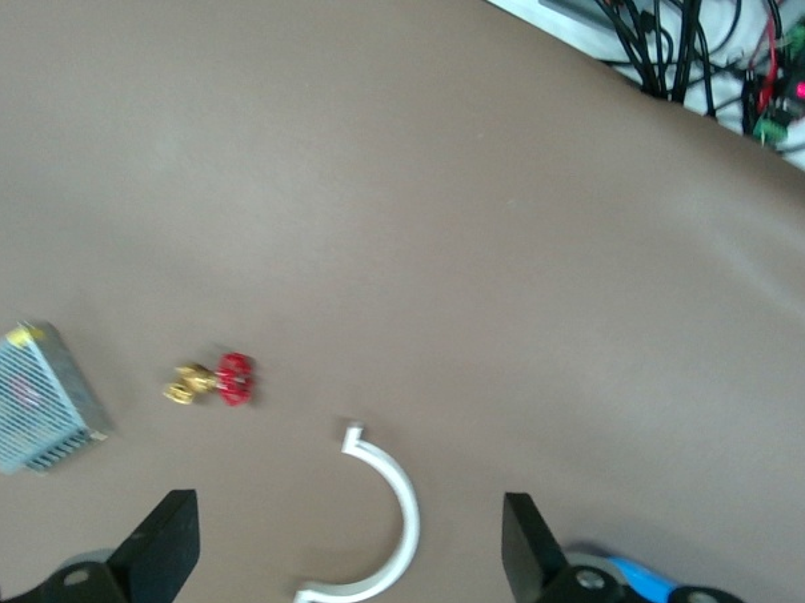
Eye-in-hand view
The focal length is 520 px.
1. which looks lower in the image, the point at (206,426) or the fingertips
The fingertips.
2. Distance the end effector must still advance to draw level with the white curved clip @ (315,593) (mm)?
327 millimeters.
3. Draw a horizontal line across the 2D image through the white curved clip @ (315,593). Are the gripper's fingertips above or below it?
Above.
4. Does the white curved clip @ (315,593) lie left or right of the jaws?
Left.
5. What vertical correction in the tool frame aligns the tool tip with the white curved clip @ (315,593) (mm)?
234 millimeters down.
